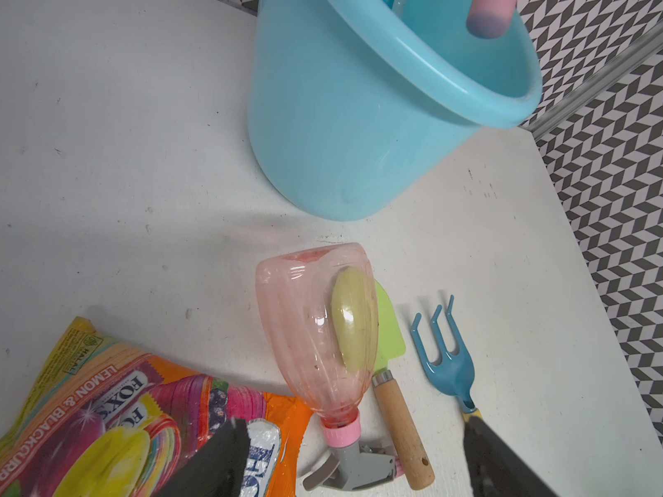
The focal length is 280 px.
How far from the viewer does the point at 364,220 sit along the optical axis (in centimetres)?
33.2

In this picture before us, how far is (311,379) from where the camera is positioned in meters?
0.184

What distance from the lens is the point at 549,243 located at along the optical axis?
526 millimetres

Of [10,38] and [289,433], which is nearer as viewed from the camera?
[289,433]

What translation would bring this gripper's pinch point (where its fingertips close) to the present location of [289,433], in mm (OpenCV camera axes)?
(-33, 74, 109)

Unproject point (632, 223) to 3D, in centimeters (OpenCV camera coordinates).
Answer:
(61.8, -5.0, 56.3)

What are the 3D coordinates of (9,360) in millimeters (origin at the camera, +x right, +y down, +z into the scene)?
(-190, 61, 164)

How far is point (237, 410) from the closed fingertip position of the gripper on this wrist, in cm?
12.0

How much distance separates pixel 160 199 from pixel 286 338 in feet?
0.513

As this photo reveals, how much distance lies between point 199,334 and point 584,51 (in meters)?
0.790

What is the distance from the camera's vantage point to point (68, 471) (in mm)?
134

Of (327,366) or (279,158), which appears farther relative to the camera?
(279,158)

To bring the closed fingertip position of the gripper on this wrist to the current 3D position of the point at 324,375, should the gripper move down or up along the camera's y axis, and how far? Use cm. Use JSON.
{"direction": "down", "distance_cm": 2.7}

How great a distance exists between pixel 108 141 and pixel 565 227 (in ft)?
2.499

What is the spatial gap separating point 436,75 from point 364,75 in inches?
1.49

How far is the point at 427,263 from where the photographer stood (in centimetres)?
35.5

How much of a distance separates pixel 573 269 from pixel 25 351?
761 mm

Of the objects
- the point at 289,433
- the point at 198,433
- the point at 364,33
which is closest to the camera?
the point at 364,33

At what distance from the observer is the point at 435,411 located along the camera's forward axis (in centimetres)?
28.0

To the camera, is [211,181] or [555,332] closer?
[211,181]

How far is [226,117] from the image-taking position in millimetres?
296

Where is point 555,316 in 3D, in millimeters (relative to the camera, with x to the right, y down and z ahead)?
(371, 106, 451)

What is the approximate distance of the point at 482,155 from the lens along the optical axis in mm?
539

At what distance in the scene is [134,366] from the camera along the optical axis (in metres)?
0.170

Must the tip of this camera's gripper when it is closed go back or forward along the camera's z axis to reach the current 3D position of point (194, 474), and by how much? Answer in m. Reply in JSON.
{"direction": "back", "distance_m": 0.029}

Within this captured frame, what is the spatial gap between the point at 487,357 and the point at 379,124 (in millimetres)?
310

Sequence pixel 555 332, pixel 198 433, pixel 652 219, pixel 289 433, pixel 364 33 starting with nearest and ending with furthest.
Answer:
pixel 364 33 → pixel 198 433 → pixel 289 433 → pixel 555 332 → pixel 652 219
